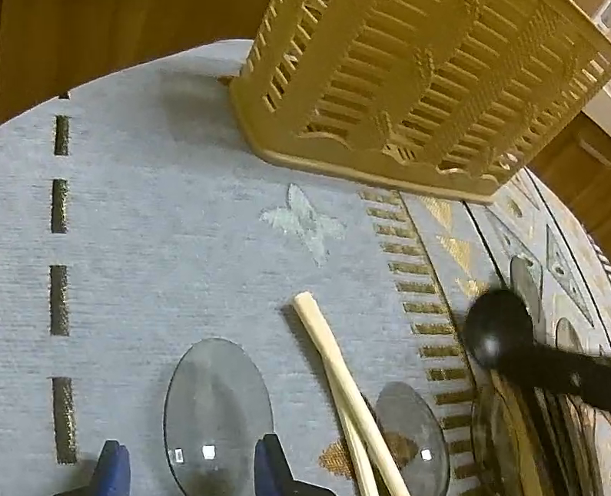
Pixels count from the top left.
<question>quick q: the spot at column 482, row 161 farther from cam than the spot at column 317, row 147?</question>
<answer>Yes.</answer>
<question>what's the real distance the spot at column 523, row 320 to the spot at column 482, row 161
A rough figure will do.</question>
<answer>Around 0.10 meters.</answer>
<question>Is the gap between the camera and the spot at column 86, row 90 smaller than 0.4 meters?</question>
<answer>Yes.</answer>
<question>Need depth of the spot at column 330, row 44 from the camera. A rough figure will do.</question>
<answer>Around 0.18 meters.</answer>
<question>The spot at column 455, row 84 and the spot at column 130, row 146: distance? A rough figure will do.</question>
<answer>Around 0.15 meters.</answer>
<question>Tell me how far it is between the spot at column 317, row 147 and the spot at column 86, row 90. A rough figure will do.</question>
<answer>Around 0.11 meters.</answer>
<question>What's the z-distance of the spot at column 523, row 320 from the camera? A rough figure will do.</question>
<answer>Around 0.20 meters.</answer>
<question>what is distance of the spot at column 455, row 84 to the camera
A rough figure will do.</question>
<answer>Around 0.21 meters.</answer>
